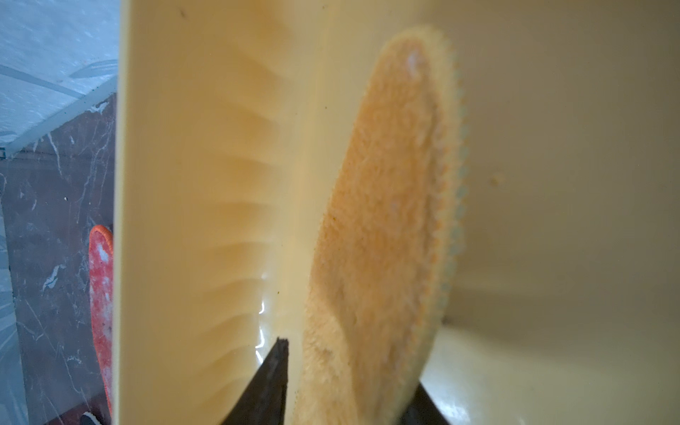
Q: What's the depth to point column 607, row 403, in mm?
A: Maybe 81 mm.
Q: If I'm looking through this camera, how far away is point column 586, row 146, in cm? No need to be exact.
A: It's about 8 cm away.
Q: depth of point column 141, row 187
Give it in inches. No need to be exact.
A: Approximately 4 in.
